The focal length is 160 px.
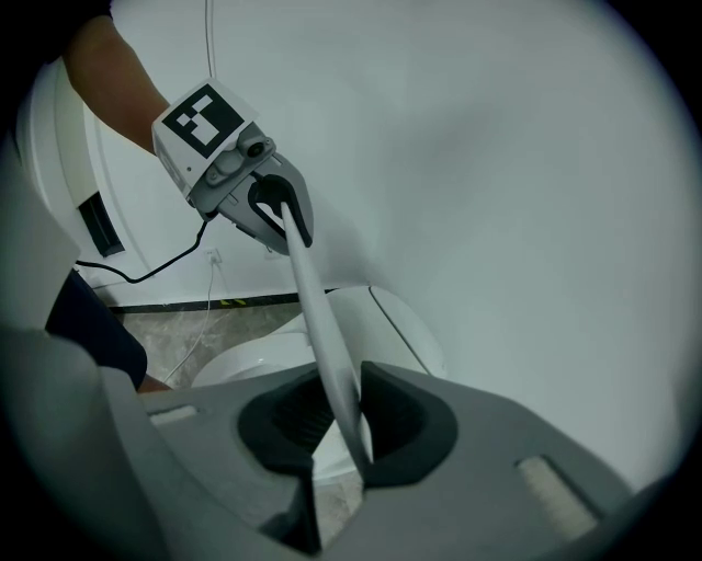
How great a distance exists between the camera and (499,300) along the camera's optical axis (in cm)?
31.4

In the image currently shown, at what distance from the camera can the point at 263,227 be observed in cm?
16.1

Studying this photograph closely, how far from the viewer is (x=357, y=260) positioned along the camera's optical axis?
101.7cm

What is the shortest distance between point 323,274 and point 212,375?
0.779 meters

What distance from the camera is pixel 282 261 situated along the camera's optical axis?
2.936ft

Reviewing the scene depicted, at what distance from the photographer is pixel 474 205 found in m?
0.353

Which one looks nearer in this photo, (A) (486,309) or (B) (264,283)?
(A) (486,309)

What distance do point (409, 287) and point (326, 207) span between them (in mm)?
539

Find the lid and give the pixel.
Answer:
(319, 319)

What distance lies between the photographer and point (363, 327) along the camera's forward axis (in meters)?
0.353

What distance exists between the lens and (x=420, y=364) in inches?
10.18

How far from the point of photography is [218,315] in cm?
92.4

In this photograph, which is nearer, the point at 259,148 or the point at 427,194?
the point at 259,148

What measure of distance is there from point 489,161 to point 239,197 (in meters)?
0.509

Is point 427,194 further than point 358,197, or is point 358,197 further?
point 358,197

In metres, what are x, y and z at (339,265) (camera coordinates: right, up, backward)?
(-0.078, 0.088, -1.014)

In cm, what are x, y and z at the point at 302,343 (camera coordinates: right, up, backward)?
(-13.9, -17.8, -43.6)

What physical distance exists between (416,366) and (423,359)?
0.063 feet
